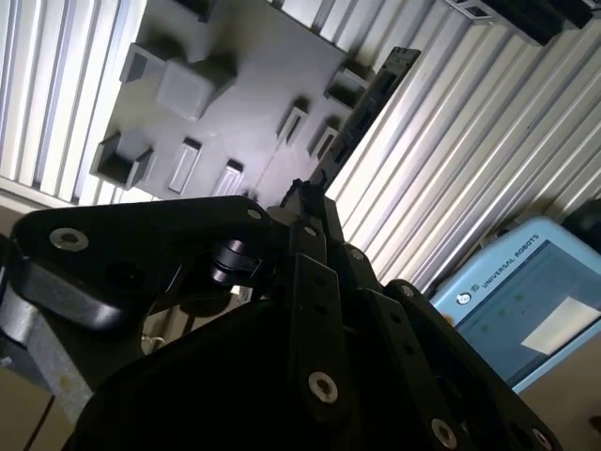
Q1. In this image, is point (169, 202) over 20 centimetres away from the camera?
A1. No.

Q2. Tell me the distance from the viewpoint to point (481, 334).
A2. It's roughly 46.0 centimetres from the lens.

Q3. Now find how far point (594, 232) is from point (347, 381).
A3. About 47.8 centimetres apart.

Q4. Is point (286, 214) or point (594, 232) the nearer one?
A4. That's point (286, 214).

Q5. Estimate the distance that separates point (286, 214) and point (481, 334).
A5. Around 42.6 centimetres, point to point.

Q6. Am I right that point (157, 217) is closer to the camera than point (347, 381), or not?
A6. No.

